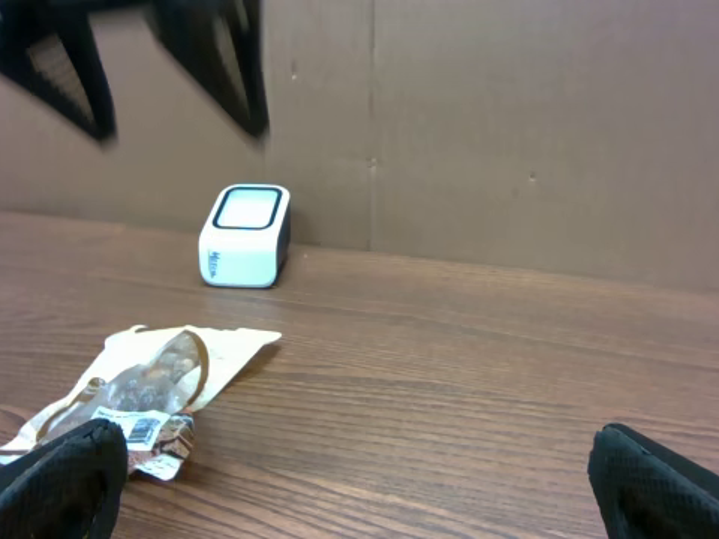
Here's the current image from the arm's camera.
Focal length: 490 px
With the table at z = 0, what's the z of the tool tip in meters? 0.190
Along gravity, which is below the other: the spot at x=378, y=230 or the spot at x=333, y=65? spot at x=378, y=230
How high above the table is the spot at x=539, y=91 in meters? 0.214
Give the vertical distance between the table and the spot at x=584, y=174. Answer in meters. 0.127
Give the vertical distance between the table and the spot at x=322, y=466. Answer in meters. 0.000
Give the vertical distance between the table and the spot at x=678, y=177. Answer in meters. 0.131
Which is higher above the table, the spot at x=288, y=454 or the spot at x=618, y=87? spot at x=618, y=87
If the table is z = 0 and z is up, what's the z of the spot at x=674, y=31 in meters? 0.275
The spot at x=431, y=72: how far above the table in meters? 0.229
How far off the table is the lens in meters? 0.262
